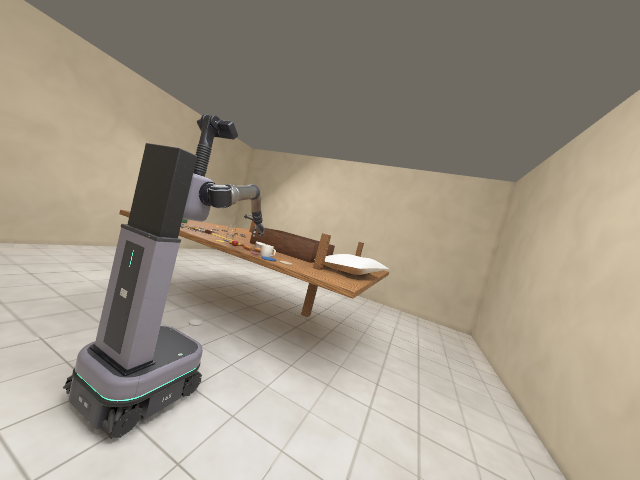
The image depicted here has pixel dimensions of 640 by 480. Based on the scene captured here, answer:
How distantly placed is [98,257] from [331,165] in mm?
3959

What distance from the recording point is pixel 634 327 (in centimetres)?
120.7

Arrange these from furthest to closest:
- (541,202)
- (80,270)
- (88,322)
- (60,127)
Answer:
(60,127) > (541,202) > (80,270) > (88,322)

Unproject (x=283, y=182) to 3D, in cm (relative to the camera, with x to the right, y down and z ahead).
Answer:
(-81.2, -127.8, 529.2)

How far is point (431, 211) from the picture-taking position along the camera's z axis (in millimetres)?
4113

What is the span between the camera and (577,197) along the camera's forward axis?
6.530 feet

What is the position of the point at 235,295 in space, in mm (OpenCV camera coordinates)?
(-1024, 672, 2883)

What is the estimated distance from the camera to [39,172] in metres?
2.75

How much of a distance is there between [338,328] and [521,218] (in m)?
2.73

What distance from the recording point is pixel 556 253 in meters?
2.07

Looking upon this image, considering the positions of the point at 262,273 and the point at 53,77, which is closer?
the point at 53,77

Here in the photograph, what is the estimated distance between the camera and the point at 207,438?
41.75 inches

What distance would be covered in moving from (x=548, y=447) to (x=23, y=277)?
13.687 feet

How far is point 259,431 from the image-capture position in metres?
1.16

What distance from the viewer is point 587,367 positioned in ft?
4.67

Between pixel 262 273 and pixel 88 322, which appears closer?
pixel 88 322

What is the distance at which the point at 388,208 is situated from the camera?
14.410 feet

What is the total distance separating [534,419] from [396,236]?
2910 mm

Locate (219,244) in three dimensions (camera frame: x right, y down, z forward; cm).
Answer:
(-78.9, 3.5, 186.7)

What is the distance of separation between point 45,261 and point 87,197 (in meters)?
1.12

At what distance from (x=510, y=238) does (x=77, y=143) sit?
5.76 m

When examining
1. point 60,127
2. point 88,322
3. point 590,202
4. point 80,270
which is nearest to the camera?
point 88,322

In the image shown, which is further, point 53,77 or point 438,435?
point 53,77
